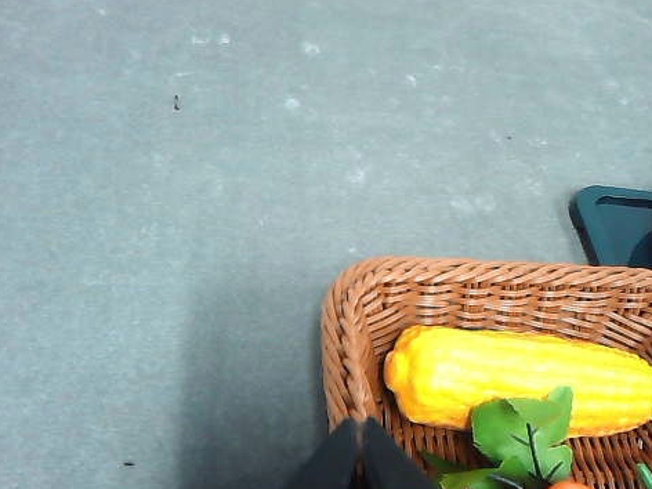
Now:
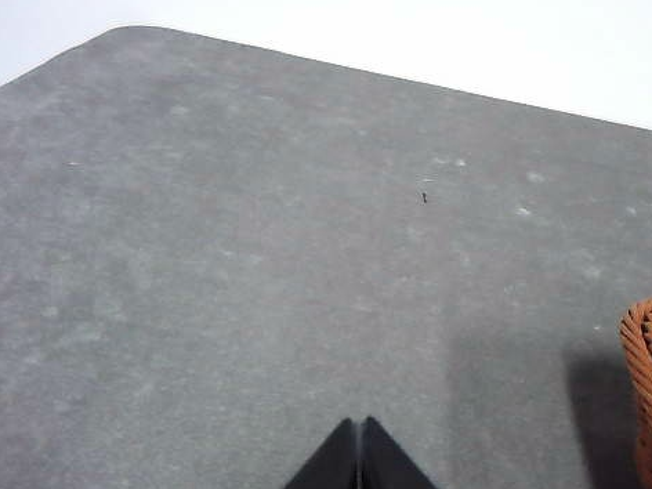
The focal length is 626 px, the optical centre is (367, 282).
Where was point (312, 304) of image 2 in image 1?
[31, 289]
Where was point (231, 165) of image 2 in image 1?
out of view
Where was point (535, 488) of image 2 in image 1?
[263, 462]
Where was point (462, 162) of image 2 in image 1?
[225, 38]
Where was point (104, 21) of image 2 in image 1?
out of view
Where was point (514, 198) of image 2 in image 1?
[283, 84]
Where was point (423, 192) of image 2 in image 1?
[175, 95]
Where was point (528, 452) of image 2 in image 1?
[261, 422]
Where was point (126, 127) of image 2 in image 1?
out of view
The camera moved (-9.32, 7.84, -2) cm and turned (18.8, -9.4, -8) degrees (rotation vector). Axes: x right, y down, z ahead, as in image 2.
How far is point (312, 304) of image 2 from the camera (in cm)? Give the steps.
Same point in image 1: (31, 289)
Lens distortion: small
Corrected for the turn = (31, 289) rotated by (-18.8, 9.4, 8) degrees = (130, 454)
Parallax in x = 130 - 312 = -182 px
Pixels from centre = 130 - 367 = -237 px
Depth = (focal length × move right - pixels from centre × move ahead) / parallax = (626 × (-9.32) - (-237) × (-2)) / (-182) = (-5834.32 - 474) / (-182) = -6308.32 / (-182) = 34.7 cm
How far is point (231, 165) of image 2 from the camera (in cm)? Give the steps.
Same point in image 1: out of view, so can't triangulate
Estimated depth ≈ 46.6 cm
